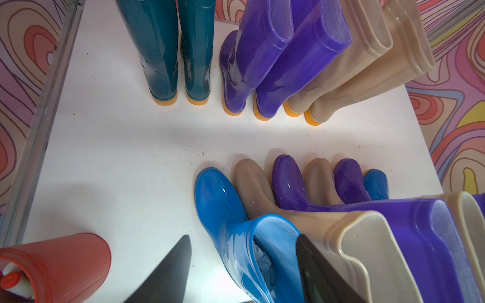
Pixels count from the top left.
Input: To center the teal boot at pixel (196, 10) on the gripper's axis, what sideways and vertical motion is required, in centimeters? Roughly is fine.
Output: left: 6 centimeters; up: 14 centimeters
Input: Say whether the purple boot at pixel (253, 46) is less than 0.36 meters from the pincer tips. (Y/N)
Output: Y
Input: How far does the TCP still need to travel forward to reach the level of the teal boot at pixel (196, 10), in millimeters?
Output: 191 millimeters
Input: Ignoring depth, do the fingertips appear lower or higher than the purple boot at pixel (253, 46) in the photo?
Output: lower
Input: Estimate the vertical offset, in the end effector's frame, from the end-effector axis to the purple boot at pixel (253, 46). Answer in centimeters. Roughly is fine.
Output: up: 10 centimeters
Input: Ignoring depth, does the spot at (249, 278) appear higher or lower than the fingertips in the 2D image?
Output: lower
